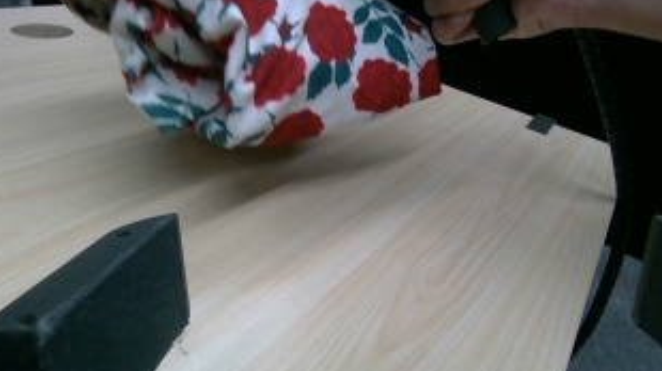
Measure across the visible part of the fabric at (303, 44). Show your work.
Actual size ≈ 18.1 cm
Edge pixels: (116, 44), (434, 44)
Size in pixels = 434 − 116 = 318 px
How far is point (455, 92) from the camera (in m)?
0.49
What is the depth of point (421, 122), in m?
0.41
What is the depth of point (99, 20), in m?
0.27
